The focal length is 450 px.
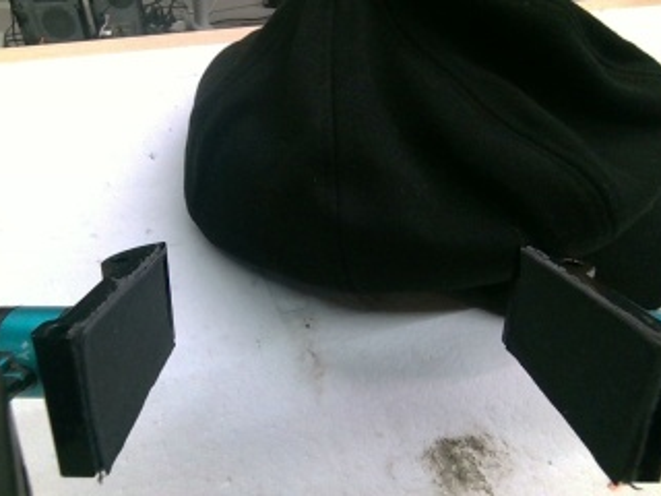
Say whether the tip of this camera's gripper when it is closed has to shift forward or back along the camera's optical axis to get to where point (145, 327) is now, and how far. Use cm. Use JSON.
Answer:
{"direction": "back", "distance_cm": 2.9}

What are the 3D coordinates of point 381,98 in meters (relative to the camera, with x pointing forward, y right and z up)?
(0.169, 0.018, 0.056)

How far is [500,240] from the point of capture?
16.8 cm

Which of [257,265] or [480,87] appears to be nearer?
[480,87]

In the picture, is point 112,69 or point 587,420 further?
point 112,69

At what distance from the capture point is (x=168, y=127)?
274mm

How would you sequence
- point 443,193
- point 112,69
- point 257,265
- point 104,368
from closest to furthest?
point 104,368 → point 443,193 → point 257,265 → point 112,69

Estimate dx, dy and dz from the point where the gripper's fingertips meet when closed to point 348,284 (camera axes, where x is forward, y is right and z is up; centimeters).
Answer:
(6.4, 0.6, -0.7)

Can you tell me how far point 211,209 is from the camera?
0.191m

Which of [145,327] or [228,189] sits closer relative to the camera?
[145,327]

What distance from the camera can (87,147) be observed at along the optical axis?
0.251m

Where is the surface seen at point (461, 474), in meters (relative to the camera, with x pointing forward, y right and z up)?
(0.160, 0.046, -0.079)

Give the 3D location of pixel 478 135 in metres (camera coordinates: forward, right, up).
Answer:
(0.166, 0.053, 0.041)

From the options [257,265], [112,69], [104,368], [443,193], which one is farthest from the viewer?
[112,69]

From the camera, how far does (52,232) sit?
8.12 inches

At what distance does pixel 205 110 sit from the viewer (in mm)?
198

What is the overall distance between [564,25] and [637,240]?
4.05 inches

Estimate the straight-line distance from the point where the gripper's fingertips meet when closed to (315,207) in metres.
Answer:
0.058

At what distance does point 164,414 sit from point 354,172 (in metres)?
0.111

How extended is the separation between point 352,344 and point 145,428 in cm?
8.6

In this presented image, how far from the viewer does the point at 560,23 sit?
0.171 metres

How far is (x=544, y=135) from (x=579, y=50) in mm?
36

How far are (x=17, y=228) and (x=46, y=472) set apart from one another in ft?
0.404

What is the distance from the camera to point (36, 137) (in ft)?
0.820

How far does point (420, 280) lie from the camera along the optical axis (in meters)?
0.174

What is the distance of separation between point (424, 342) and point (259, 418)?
7.7cm

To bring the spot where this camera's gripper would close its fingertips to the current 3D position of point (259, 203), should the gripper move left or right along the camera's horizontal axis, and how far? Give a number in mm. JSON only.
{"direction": "left", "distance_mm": 29}
